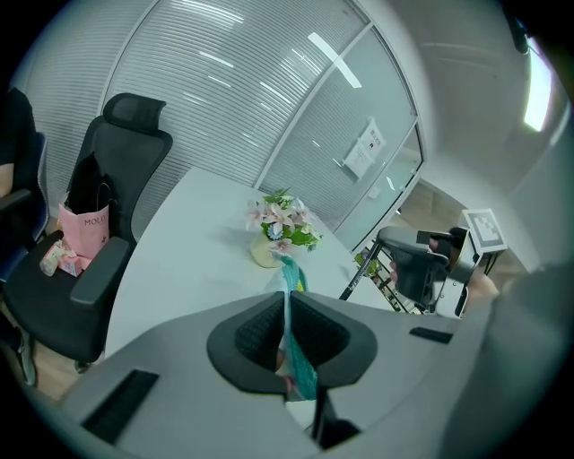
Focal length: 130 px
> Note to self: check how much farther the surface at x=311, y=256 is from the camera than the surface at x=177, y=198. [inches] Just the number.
7
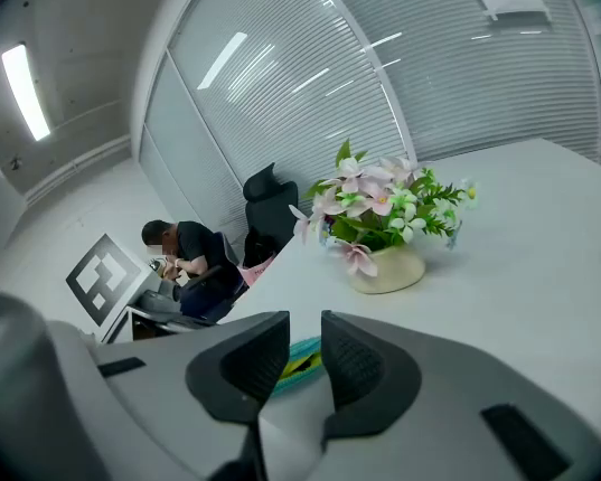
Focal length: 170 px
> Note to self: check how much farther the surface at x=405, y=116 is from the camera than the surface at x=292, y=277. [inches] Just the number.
5
